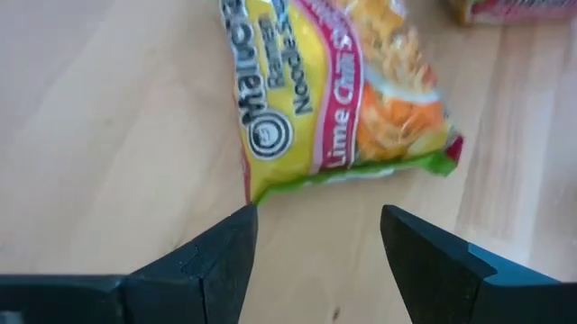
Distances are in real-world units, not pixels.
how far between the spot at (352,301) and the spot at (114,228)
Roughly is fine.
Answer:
roughly 13 centimeters
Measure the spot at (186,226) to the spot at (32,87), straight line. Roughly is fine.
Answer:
roughly 11 centimeters
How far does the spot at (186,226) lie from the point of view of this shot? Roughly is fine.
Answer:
roughly 15 centimeters
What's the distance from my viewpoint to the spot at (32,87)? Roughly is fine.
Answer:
roughly 15 centimeters
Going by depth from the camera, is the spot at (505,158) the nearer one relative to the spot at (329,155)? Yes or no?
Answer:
no
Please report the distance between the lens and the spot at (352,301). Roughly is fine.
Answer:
roughly 15 centimeters
